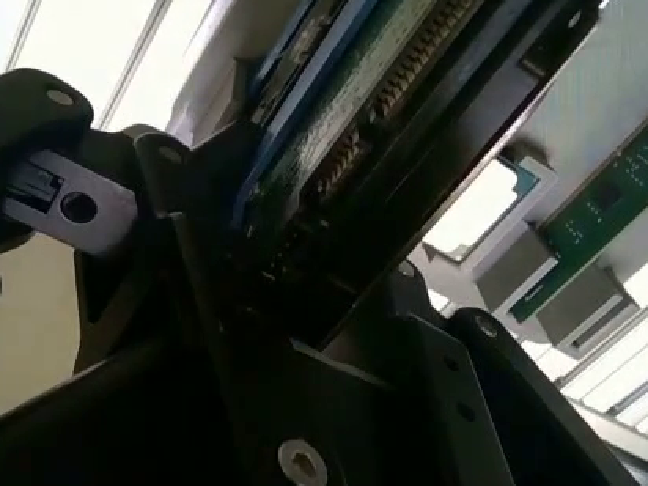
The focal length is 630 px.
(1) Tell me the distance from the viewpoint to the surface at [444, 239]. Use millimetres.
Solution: It's roughly 262 mm from the lens.
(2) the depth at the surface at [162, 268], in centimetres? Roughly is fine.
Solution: 9 cm or so.
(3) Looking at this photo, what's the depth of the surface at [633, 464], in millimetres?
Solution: The surface at [633, 464] sits about 381 mm away.
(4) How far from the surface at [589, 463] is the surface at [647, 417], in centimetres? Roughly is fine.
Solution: My estimate is 29 cm.
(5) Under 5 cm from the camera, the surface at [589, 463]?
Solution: No
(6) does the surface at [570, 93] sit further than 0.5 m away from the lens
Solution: No
